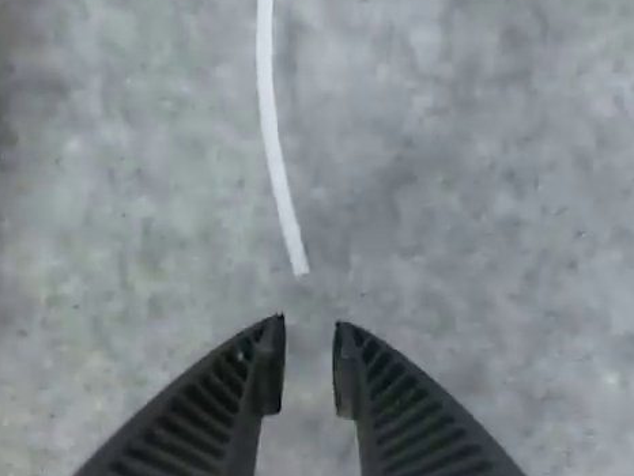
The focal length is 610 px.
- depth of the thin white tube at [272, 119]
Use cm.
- 13.8 cm
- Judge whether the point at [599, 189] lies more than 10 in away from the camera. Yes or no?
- no
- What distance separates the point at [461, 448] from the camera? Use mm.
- 94 mm
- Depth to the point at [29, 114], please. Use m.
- 0.133 m
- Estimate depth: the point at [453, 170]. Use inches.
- 5.6 in
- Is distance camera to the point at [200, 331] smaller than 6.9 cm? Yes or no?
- no
